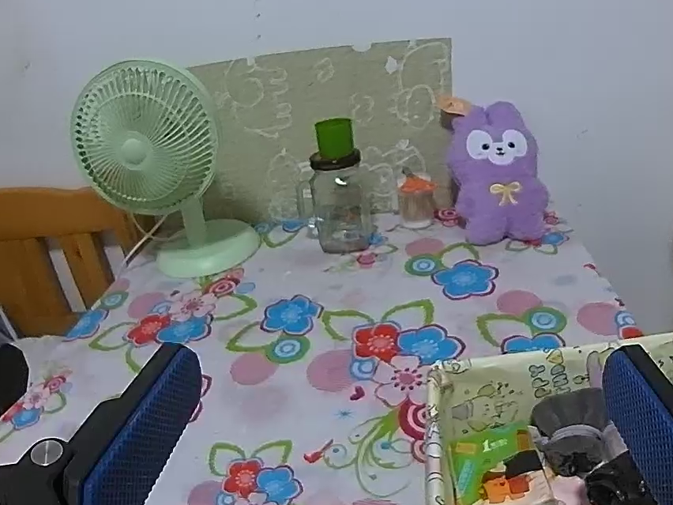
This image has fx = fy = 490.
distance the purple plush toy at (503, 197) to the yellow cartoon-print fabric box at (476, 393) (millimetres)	389
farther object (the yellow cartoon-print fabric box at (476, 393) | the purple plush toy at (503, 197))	purple plush toy
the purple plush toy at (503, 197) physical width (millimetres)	121
